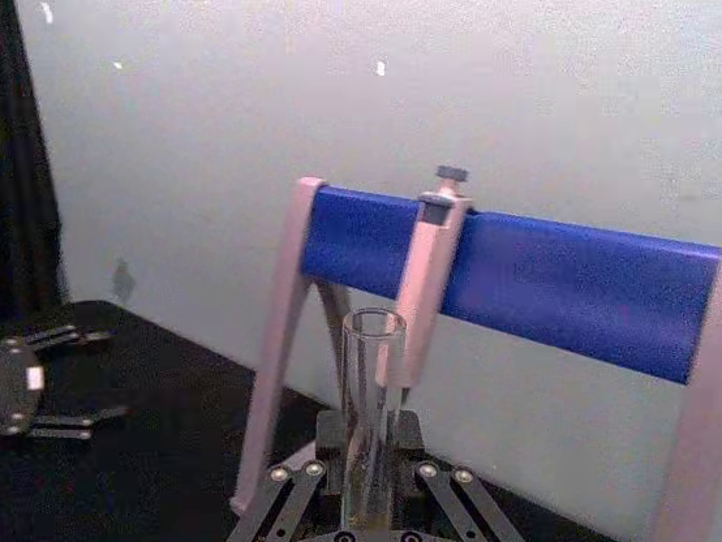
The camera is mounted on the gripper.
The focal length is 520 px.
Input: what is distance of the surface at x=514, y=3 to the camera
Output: Maybe 376 mm.
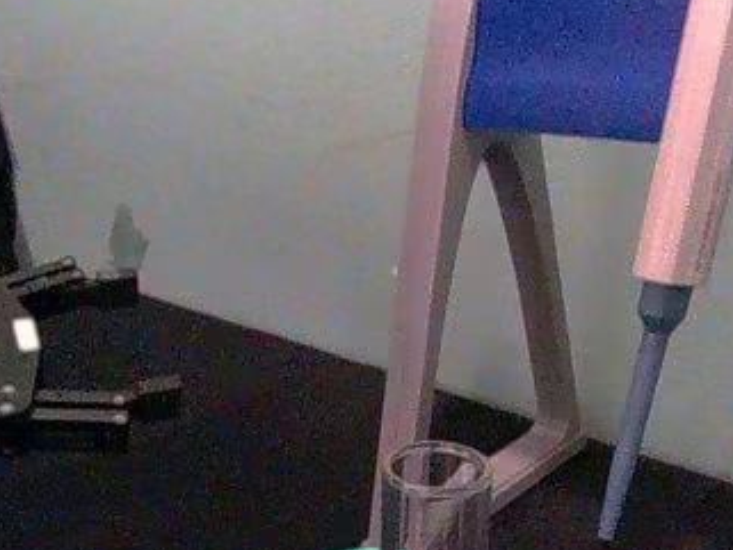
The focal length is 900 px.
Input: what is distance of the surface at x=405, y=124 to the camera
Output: Maybe 576 mm.
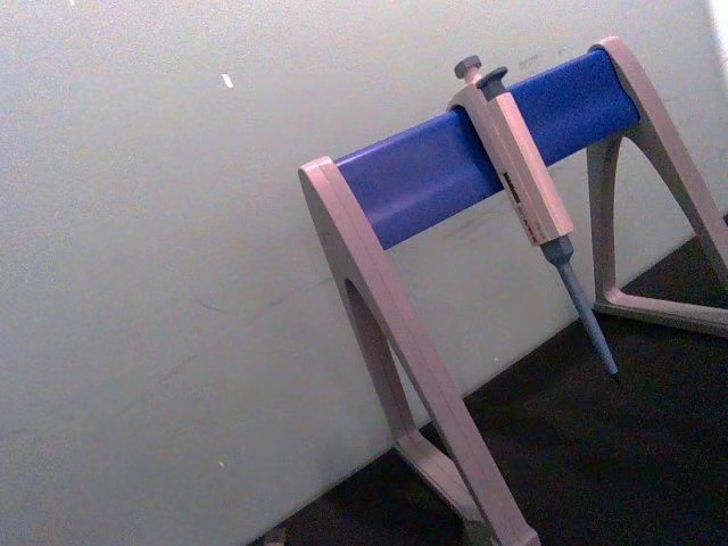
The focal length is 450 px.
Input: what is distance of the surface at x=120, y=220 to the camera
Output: Maybe 329 mm.
